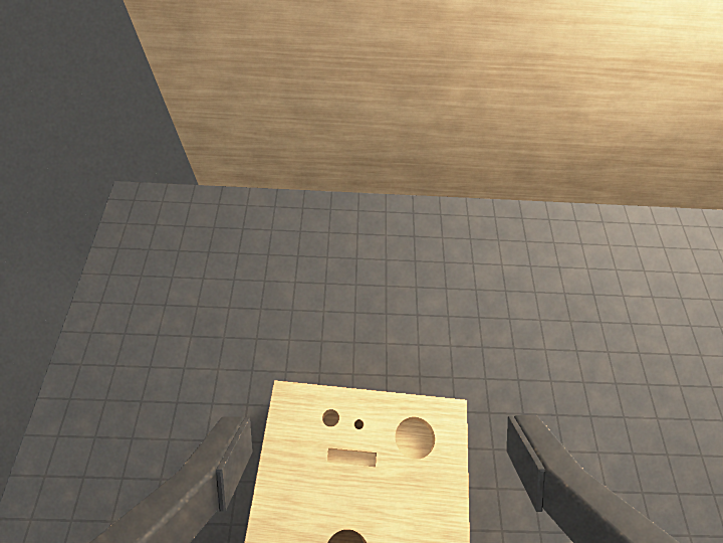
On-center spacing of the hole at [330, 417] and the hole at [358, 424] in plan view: 2.1 centimeters
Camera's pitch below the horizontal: 61 degrees
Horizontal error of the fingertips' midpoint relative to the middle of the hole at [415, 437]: 5.6 centimeters
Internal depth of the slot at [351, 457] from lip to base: 0.5 centimeters
